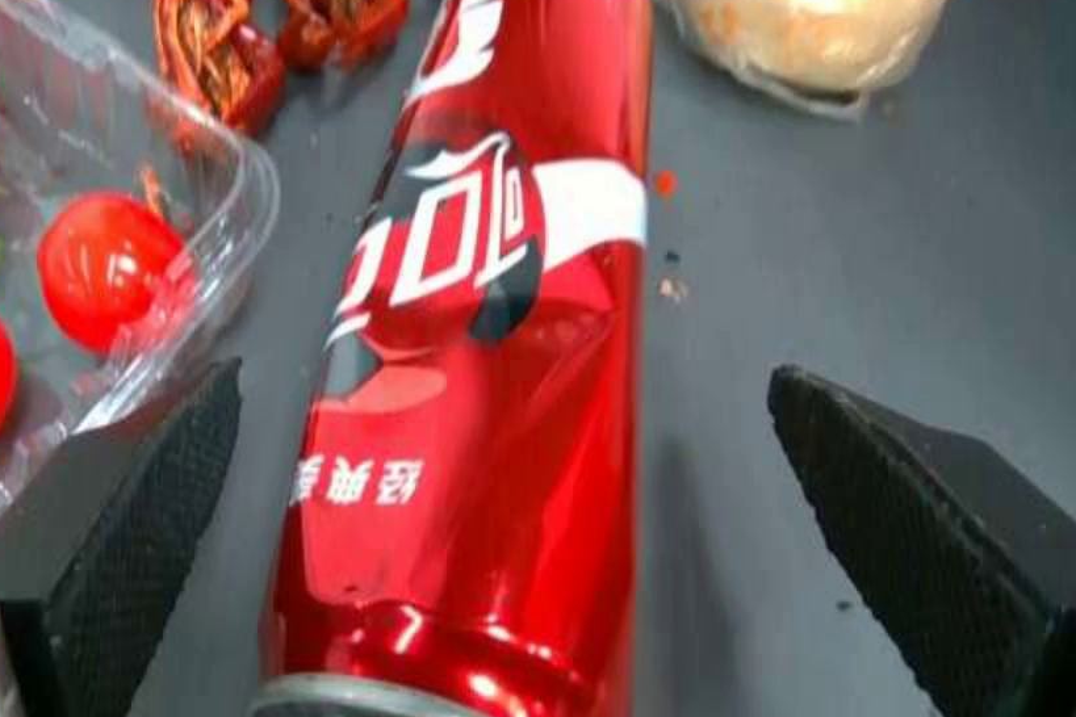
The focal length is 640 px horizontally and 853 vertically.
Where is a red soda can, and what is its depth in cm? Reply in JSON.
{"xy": [448, 616], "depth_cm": 7.8}
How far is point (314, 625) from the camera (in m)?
0.082
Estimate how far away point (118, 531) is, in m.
0.082
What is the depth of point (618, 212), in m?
0.111
